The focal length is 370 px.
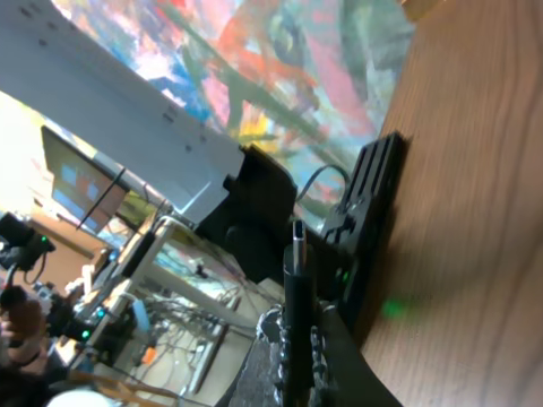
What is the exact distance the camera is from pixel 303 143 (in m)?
1.134

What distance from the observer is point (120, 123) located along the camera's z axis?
0.834ft

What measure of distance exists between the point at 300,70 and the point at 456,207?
0.697m

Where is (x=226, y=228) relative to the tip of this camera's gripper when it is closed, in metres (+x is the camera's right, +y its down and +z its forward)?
(-0.039, -0.015, 0.196)

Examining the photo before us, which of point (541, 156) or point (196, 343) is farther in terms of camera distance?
point (196, 343)

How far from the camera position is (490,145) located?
32.7cm

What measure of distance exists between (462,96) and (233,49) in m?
0.696

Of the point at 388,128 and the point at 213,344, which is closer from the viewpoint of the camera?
the point at 388,128

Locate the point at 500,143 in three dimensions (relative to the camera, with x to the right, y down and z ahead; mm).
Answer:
(207, -55, 318)

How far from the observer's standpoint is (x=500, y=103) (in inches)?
13.70

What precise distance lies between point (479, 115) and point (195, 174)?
0.951 ft

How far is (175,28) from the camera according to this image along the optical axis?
98.6cm

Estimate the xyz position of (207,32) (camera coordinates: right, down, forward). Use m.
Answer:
(-0.163, -0.443, 0.952)

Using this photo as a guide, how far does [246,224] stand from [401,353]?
15.5 centimetres

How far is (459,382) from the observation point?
22.8 centimetres

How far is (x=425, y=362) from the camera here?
0.835 feet

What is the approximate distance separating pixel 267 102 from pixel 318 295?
2.677ft

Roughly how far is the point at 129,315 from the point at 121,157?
1.271 metres

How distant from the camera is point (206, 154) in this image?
277 millimetres

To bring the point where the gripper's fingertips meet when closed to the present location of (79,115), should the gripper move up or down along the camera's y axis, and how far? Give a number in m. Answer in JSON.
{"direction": "up", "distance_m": 0.093}

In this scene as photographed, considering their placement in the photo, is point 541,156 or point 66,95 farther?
point 541,156

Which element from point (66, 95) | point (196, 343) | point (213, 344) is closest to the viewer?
point (66, 95)

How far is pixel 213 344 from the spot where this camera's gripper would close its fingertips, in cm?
250.7

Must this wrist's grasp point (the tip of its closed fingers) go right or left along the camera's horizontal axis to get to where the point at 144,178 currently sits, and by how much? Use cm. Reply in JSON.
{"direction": "left", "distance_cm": 9.6}

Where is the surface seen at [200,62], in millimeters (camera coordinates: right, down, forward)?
(-198, -399, 1045)

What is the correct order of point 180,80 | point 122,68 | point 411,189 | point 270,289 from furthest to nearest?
point 180,80, point 411,189, point 270,289, point 122,68

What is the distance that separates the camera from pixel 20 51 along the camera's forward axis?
227mm
